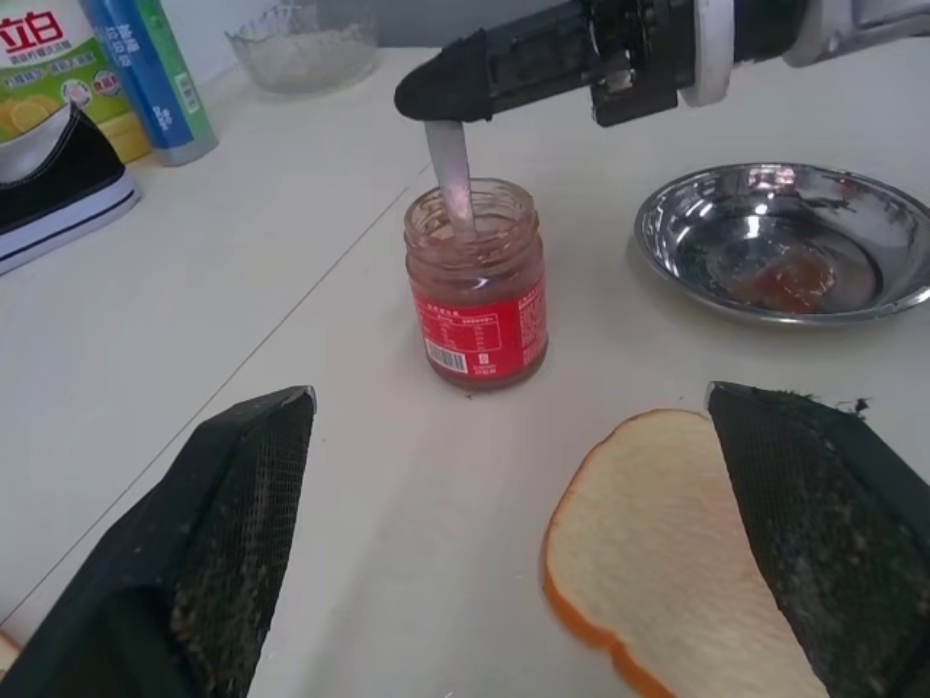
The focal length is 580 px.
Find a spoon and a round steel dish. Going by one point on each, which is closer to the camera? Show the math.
Spoon: pixel (452, 170), depth ~ 22.0 cm
Round steel dish: pixel (874, 240), depth ~ 28.1 cm
Depths: 22.0 < 28.1
Closer to the camera: spoon
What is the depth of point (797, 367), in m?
0.244
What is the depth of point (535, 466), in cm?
22.7
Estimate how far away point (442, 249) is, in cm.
21.2
